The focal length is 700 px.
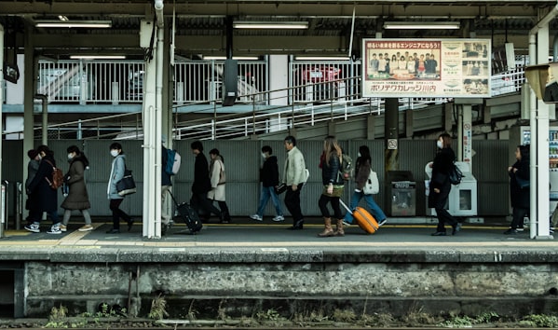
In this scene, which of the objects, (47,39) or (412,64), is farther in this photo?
(47,39)

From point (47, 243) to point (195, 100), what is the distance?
1156 cm

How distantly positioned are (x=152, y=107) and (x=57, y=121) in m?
11.8

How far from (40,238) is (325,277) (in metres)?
4.75

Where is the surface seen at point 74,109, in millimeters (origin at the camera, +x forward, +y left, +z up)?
(20966, 6220, 1693)

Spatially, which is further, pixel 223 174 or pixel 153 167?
pixel 223 174

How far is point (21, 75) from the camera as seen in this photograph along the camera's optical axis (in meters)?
27.3

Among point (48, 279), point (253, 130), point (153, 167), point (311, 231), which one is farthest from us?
point (253, 130)

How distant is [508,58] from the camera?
1294cm

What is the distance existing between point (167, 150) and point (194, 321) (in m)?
3.56

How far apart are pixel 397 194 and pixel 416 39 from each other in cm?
489

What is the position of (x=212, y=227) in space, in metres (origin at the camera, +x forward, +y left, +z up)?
(13.67, 1.30, -1.23)

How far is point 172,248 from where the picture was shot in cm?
974

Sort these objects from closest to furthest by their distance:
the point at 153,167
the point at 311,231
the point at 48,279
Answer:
the point at 48,279 → the point at 153,167 → the point at 311,231

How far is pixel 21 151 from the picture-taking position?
15.6 m

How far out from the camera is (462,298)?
9856 mm

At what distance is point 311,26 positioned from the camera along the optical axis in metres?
13.9

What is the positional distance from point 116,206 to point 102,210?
449 centimetres

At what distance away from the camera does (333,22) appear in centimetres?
1384

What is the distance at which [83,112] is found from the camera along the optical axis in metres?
21.1

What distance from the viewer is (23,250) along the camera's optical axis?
938cm

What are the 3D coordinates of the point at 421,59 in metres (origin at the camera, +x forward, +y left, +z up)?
(11.79, -2.33, 1.74)

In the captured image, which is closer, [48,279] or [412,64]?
[48,279]
